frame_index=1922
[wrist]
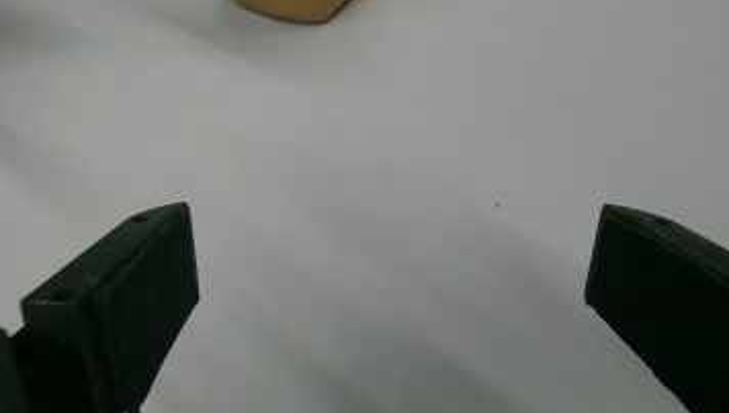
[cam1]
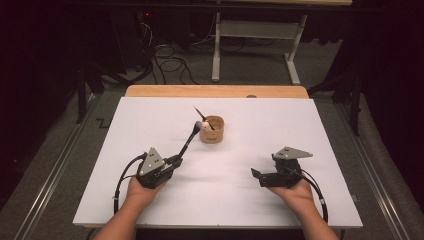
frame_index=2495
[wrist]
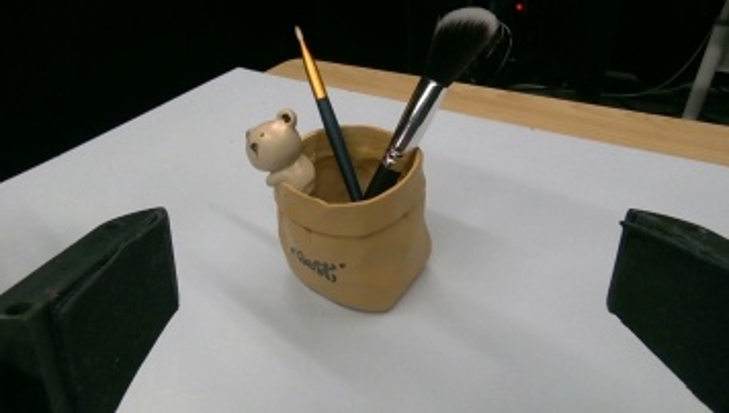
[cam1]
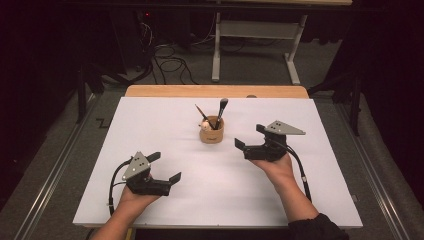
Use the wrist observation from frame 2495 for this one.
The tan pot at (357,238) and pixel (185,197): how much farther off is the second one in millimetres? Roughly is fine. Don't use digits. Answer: One hundred fifty-three millimetres.
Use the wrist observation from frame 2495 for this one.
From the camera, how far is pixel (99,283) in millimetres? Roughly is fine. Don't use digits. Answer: Sixty-three millimetres.
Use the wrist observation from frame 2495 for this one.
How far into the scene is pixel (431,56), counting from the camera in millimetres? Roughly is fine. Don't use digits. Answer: Two hundred two millimetres.
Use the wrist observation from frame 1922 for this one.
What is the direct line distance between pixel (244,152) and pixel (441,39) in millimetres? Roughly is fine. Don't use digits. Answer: One hundred twelve millimetres.
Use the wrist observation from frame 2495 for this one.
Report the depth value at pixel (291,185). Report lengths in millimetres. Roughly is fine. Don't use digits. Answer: Two hundred twelve millimetres.
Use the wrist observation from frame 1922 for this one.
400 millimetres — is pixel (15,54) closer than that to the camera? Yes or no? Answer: Yes.
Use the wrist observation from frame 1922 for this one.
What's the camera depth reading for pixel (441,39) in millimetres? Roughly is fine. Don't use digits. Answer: Two hundred nineteen millimetres.
